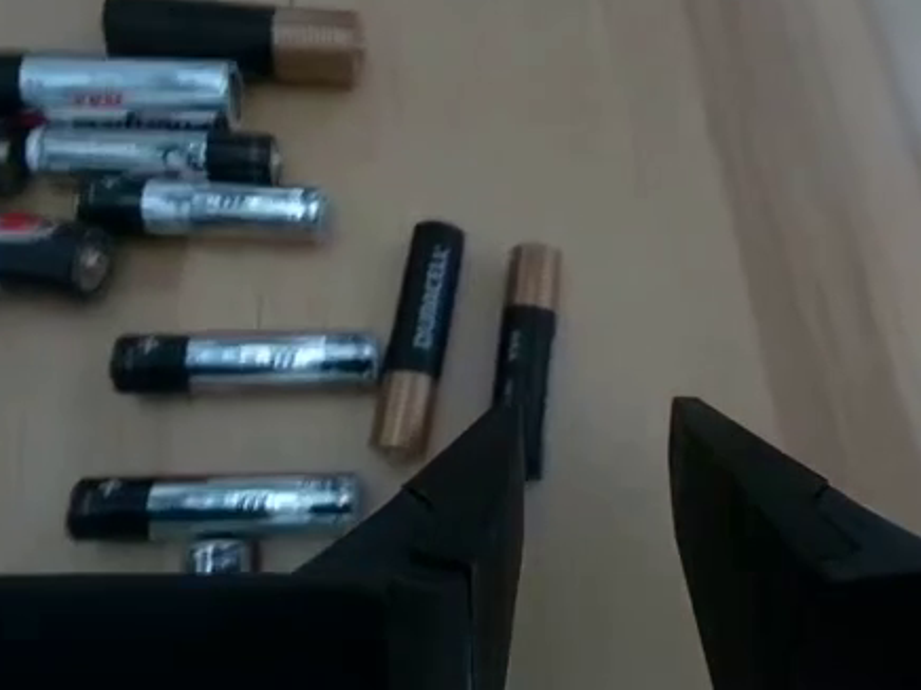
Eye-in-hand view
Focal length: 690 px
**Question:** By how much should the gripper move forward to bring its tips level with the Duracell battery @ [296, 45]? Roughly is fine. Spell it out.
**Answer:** Five centimetres

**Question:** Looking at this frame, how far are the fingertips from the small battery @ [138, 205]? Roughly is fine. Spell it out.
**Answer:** Nine centimetres

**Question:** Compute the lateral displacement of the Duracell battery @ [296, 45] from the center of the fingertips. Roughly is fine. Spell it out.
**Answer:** Left: five centimetres

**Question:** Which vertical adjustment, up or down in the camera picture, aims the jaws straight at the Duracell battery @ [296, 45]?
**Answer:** Up

